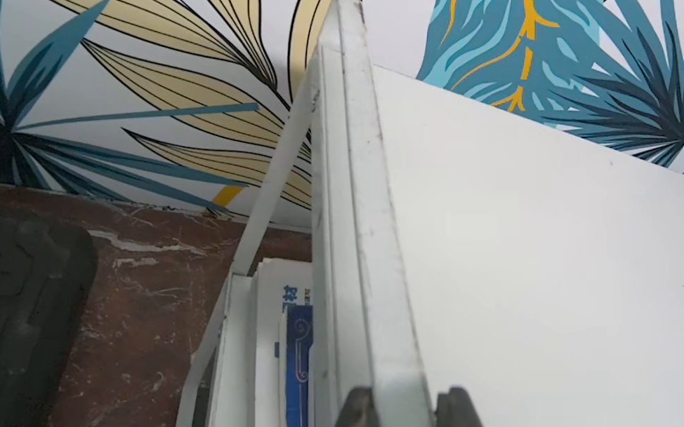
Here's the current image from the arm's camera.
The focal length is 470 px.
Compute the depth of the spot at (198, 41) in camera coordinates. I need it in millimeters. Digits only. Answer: 433
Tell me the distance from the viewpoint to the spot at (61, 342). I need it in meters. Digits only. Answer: 0.378
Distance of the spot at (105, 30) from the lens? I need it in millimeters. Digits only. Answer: 417
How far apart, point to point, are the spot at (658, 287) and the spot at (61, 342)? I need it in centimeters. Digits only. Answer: 38.0
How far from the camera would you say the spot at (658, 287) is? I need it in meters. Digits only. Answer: 0.191
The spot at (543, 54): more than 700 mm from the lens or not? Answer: nope
